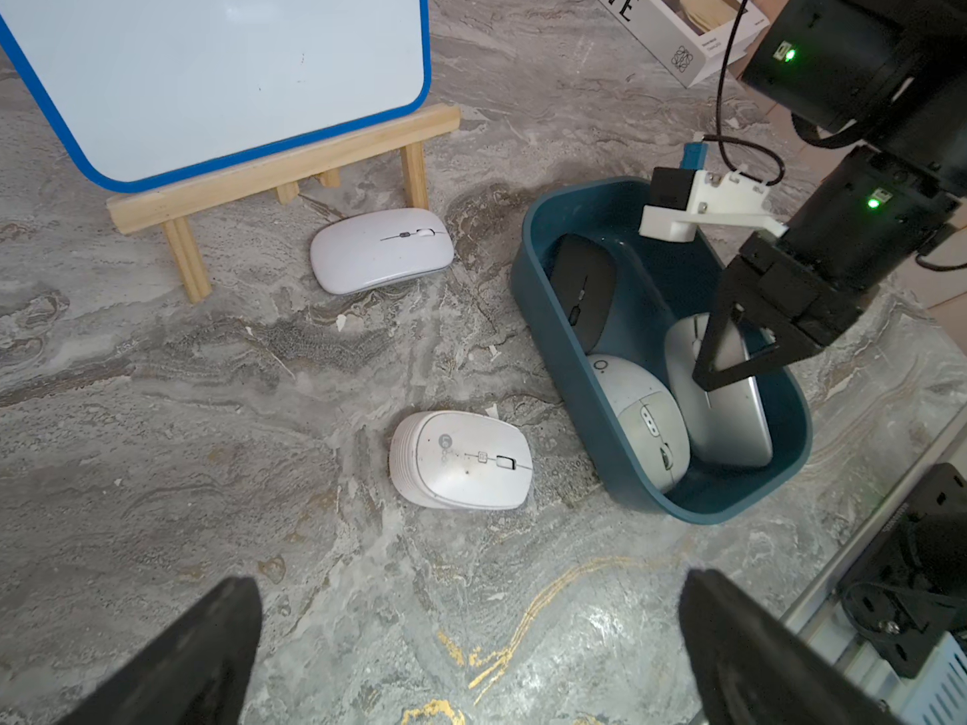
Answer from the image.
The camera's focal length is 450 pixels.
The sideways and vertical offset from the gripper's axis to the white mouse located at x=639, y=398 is 5 inches to the right and 4 inches down.
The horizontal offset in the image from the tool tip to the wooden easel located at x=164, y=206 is 7 inches to the left.
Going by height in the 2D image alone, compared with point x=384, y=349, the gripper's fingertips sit lower.
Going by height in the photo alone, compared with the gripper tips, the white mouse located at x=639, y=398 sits higher.
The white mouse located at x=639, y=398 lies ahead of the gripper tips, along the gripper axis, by 8 inches.
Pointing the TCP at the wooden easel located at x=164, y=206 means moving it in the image up.
